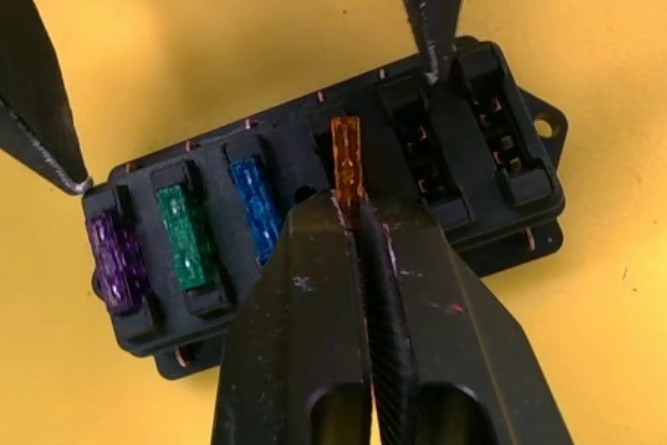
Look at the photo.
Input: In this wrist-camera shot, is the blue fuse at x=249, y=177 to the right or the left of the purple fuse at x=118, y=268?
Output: right
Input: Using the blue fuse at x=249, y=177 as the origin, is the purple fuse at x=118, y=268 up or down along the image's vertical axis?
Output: down
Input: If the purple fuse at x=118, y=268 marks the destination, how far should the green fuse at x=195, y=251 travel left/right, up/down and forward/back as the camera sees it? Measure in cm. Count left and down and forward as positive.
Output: +1.6, +0.4, +0.2
